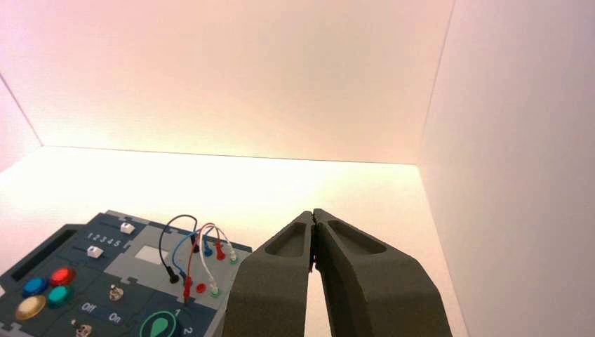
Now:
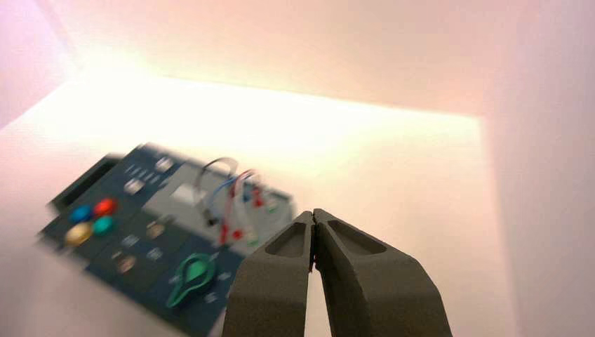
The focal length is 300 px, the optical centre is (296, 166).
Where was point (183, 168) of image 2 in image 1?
[146, 230]
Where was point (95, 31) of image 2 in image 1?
[60, 109]
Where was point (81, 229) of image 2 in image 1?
[33, 301]
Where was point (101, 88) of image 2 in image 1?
[61, 162]
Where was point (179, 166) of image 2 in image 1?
[142, 228]
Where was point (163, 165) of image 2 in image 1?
[125, 229]
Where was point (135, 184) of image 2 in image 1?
[96, 249]
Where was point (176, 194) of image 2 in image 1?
[139, 255]
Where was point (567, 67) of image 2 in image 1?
[464, 119]
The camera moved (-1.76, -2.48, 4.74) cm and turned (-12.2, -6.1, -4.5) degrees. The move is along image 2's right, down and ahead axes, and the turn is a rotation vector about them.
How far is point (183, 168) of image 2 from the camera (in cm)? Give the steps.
In image 1: (146, 230)
Lens distortion: small
Without the rotation = (146, 230) rotated by (12.2, 6.1, 4.5) degrees = (185, 154)
Shift in y = 154 − 168 = -14 px
Pixels from centre = 154 − 166 = -12 px
Depth = (focal length × move down − pixels from centre × move ahead) ÷ shift = (300 × (-2.48) − (-12) × 4.74) ÷ (-14) = (-744 − (-56.88)) ÷ (-14) = -687.12 ÷ (-14) = 49.1 cm
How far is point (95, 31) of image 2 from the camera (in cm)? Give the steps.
In image 1: (60, 109)
Lens distortion: small
Without the rotation = (60, 109) rotated by (12.2, 6.1, 4.5) degrees = (101, 28)
Shift in x = 101 − 95 = 6 px, too small to triangulate
Depth by eye ≈ 78.1 cm
